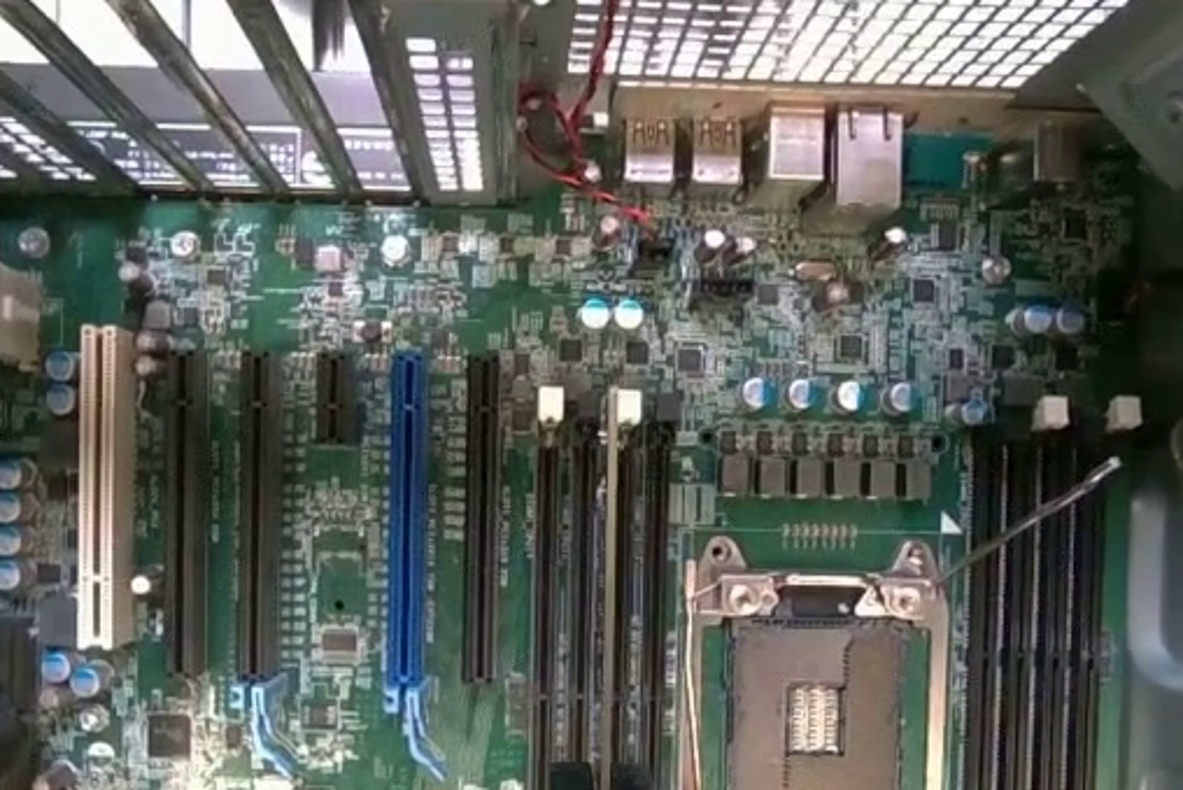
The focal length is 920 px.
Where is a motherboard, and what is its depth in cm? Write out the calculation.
Location: (399, 511)
Opposite edges: (2, 599), (973, 527)
Apparent size = √((973 - 2)² + (599 - 527)²) = 974 px
Physical size ≈ 27.5 cm
Distance from the camera = focal length × physical size / apparent size = 920 × 27.5 / 974 = 26.0 cm
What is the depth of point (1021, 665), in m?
0.258
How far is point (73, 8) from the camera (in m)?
0.157
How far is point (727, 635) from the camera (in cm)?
25.9
